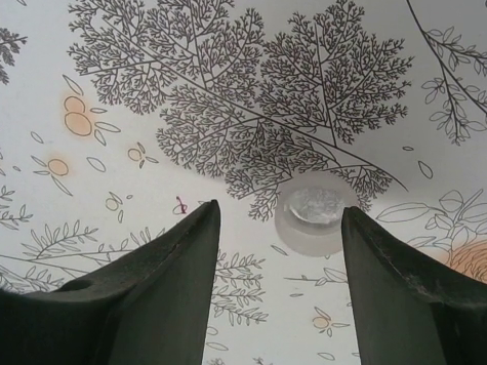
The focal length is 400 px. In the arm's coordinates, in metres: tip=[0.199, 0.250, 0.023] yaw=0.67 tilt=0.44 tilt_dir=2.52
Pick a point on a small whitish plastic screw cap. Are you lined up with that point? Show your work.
Small whitish plastic screw cap: pixel (314, 200)
Where the gripper would land: (285, 192)
Error right in the image ~ 0.012 m
Error up in the image ~ -0.003 m
Image right, in the arm's axes = (cos(yaw), sin(yaw)) = (cos(0.67), sin(0.67)) = (0.784, 0.621)
Image up, in the arm's axes = (-sin(yaw), cos(yaw)) = (-0.621, 0.784)
Move = error right * image right + error up * image up = 0.012 * (0.784, 0.621) + (-0.003) * (-0.621, 0.784) = (0.011, 0.005) m
Target = tip + move = (0.199, 0.250) + (0.011, 0.005) = (0.210, 0.255) m
Distance to move = sqrt(0.011**2 + 0.005**2) = 0.012 m
Lined up (within 0.02 m)? 0.012 < 0.02, so yes
